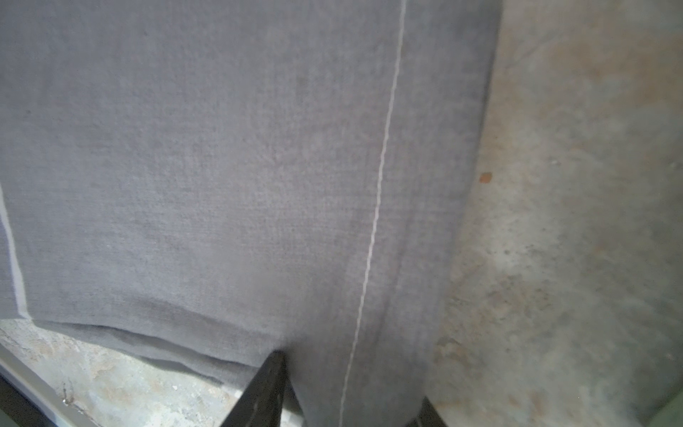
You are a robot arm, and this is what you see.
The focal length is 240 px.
Input: Locate the grey fabric and estimate the distance from the camera (cm).
Output: (221, 166), 8.0 centimetres
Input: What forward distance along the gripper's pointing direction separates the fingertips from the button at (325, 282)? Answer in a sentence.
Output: I don't see a button.
